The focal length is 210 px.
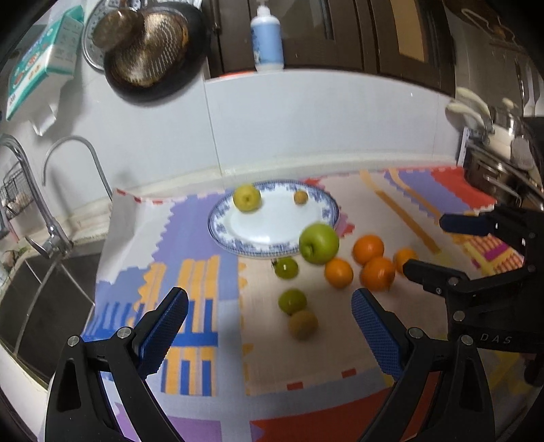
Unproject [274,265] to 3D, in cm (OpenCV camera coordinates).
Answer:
(0.6, 4.0, 24.3)

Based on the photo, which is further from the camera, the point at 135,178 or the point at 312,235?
the point at 135,178

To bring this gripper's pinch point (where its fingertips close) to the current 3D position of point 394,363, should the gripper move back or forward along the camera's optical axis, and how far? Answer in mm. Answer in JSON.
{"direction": "back", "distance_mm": 75}

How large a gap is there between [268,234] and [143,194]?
0.323 meters

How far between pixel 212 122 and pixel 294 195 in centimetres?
22.0

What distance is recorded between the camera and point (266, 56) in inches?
11.73

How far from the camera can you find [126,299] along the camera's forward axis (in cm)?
23.8

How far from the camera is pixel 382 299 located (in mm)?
205

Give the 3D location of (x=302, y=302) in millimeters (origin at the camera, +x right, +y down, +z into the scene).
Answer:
(33, 72, 201)

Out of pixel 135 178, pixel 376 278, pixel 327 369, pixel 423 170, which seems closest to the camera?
pixel 327 369

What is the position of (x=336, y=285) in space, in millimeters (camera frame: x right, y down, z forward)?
(75, 60, 220)

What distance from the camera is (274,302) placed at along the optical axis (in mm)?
225

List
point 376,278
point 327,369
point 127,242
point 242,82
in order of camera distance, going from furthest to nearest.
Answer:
point 127,242 → point 242,82 → point 376,278 → point 327,369

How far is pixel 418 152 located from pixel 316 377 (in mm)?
585

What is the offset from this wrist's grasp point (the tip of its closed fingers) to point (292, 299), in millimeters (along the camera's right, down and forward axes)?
(23, 33, 70)

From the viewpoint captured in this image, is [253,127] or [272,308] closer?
[272,308]

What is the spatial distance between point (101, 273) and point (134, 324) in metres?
0.165

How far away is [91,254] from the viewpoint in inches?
14.25

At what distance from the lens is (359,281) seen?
0.756 ft

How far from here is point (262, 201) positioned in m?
0.397

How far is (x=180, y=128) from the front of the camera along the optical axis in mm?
359

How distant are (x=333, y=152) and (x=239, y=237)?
0.949 ft

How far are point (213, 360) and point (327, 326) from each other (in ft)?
0.397

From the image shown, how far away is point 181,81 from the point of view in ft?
0.944

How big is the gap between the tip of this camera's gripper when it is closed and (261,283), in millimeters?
121

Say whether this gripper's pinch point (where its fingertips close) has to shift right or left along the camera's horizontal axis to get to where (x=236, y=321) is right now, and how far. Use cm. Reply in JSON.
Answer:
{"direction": "left", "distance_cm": 3.5}

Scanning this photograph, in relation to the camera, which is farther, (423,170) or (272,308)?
(423,170)
